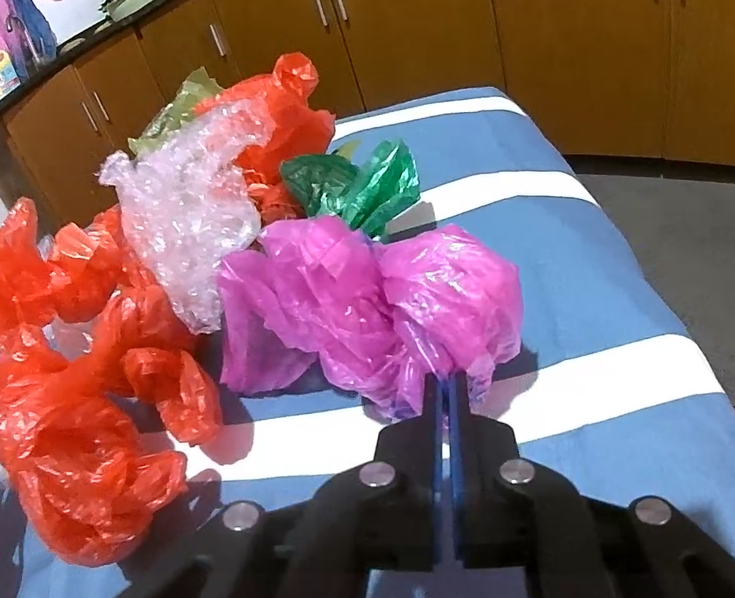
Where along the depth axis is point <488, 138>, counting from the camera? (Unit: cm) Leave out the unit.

28.0

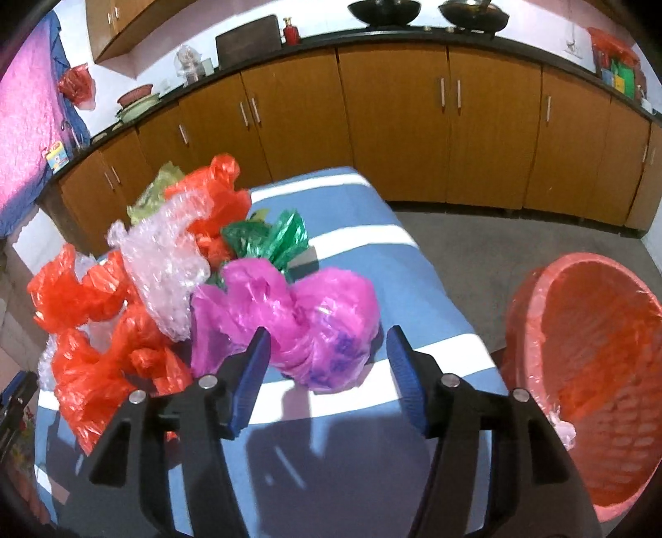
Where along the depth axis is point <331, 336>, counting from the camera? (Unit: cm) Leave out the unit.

12.2

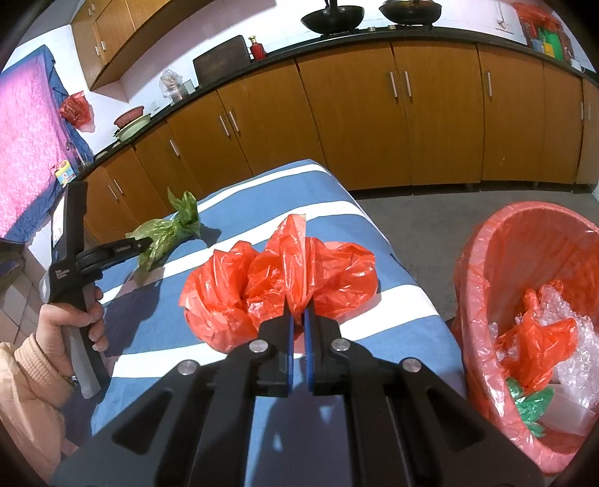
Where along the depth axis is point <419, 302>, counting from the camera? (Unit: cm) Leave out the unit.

14.0

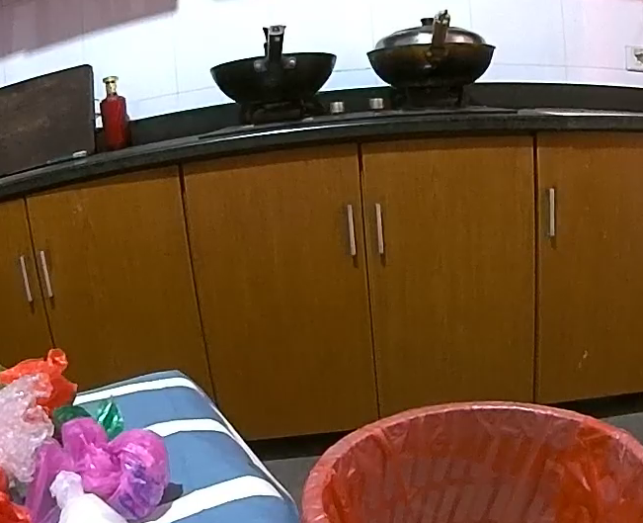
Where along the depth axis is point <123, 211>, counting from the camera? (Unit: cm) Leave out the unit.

129.9

